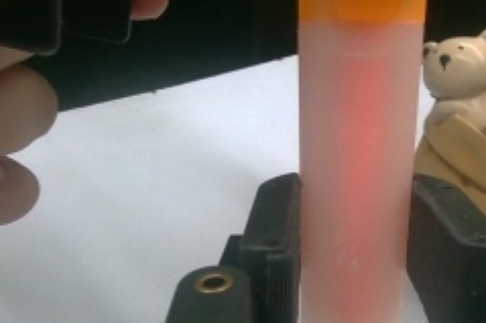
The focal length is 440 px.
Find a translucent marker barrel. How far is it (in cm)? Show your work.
Pixel: (350, 191)
Edge pixels: (299, 146), (413, 146)
Size in pixels = 413 - 299 = 114 px
Real size ~ 2.2 cm
Distance from the camera = focal length * real size / size in pixels = 440 * 2.2 / 114 = 8.5 cm
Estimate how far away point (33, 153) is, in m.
0.255
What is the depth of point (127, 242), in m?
0.207
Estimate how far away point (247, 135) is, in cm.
29.7
